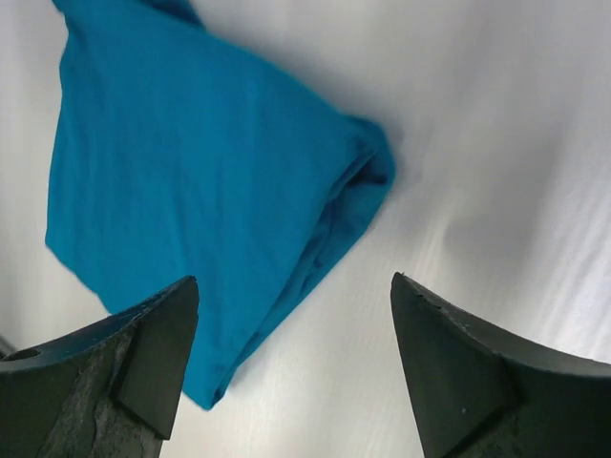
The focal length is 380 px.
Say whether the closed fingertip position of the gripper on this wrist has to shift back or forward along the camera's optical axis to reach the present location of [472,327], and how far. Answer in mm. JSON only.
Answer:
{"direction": "back", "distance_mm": 57}

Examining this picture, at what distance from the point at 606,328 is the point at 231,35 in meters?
0.235

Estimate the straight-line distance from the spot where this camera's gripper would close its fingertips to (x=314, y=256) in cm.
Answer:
5.7

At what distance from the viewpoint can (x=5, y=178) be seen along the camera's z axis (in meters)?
0.403

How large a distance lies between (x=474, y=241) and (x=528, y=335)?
0.049 metres

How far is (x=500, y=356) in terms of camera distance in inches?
2.87

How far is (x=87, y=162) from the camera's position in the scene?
0.265m

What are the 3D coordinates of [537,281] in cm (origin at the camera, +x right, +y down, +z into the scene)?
(10.2, 2.2, 16.3)

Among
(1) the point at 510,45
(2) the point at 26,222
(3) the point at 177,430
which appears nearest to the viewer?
(1) the point at 510,45

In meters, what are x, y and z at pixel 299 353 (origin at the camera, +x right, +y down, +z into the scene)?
(-0.004, 0.079, 0.244)

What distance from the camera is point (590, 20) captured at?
5.33 inches

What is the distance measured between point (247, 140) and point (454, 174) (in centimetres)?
10.2

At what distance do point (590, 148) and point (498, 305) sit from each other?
0.250 feet

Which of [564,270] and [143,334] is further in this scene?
[564,270]

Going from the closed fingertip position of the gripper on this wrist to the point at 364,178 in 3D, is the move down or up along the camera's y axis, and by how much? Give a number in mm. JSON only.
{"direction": "up", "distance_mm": 46}

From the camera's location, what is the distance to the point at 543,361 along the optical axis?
6.9 cm

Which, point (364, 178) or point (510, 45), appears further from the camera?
point (364, 178)

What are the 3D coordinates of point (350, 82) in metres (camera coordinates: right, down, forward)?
(0.023, -0.074, 0.185)

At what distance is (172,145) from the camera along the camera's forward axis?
224 mm

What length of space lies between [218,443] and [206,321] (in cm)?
14.4

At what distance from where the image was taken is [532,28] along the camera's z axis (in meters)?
0.144

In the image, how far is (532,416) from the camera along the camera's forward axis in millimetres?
60

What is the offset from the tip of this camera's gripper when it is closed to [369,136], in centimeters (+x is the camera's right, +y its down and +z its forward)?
(3.3, -6.3, 2.0)

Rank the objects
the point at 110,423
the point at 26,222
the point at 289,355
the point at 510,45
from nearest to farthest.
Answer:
the point at 110,423 → the point at 510,45 → the point at 289,355 → the point at 26,222

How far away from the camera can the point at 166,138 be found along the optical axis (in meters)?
0.225

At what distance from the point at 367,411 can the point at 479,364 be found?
17.1 cm
